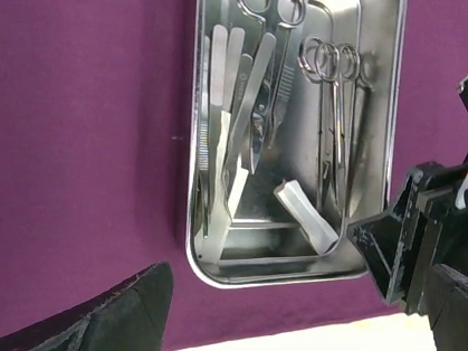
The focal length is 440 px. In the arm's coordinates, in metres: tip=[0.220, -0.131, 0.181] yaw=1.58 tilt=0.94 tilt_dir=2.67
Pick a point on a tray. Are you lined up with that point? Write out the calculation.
Tray: pixel (355, 7)
Spot straight below the gripper: (167, 234)
Offset right in the image ≈ 0.154 m
Offset up in the image ≈ 0.177 m
Image right, in the arm's axes = (cos(yaw), sin(yaw)) = (cos(1.58), sin(1.58)) = (-0.009, 1.000)
Image up, in the arm's axes = (-sin(yaw), cos(yaw)) = (-1.000, -0.009)
Move = offset right * image right + offset up * image up = 0.154 * (-0.009, 1.000) + 0.177 * (-1.000, -0.009) = (-0.178, 0.152) m
New position = tip + move = (0.220, -0.131) + (-0.178, 0.152) = (0.042, 0.021) m
Distance to move = sqrt((-0.178)^2 + 0.152^2) = 0.234 m
Lined up (within 0.02 m)? 0.234 >= 0.02, so no
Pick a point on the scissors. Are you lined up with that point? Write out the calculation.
Scissors: pixel (333, 65)
Spot straight below the gripper: (167, 234)
Offset right in the image ≈ 0.133 m
Offset up in the image ≈ 0.128 m
Image right, in the arm's axes = (cos(yaw), sin(yaw)) = (cos(1.58), sin(1.58)) = (-0.009, 1.000)
Image up, in the arm's axes = (-sin(yaw), cos(yaw)) = (-1.000, -0.009)
Move = offset right * image right + offset up * image up = 0.133 * (-0.009, 1.000) + 0.128 * (-1.000, -0.009) = (-0.129, 0.132) m
New position = tip + move = (0.220, -0.131) + (-0.129, 0.132) = (0.091, 0.001) m
Distance to move = sqrt((-0.129)^2 + 0.132^2) = 0.185 m
Lined up (within 0.02 m)? 0.185 >= 0.02, so no
